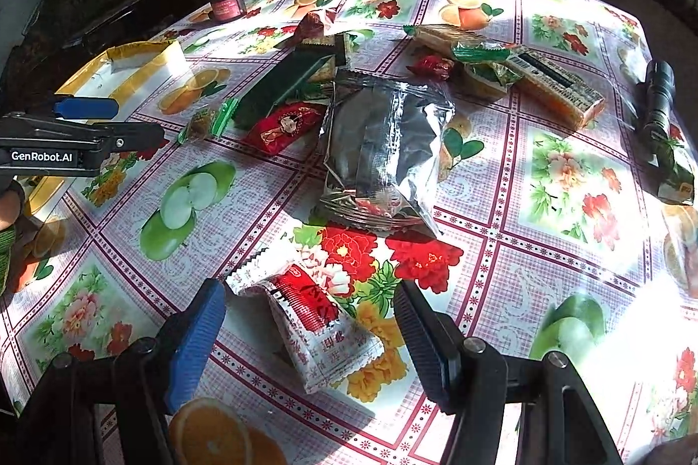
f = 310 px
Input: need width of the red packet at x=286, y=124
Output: 2.6 cm
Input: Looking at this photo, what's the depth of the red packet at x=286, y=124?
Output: 20.8 cm
